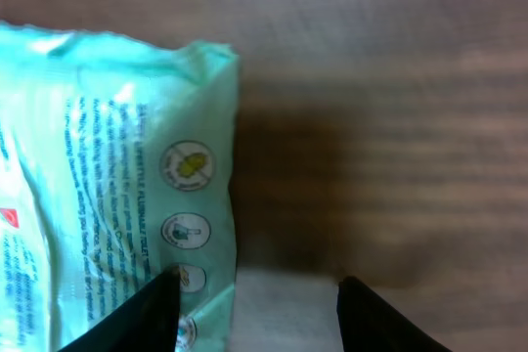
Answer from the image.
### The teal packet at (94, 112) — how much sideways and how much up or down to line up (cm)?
5 cm to the left, then 5 cm up

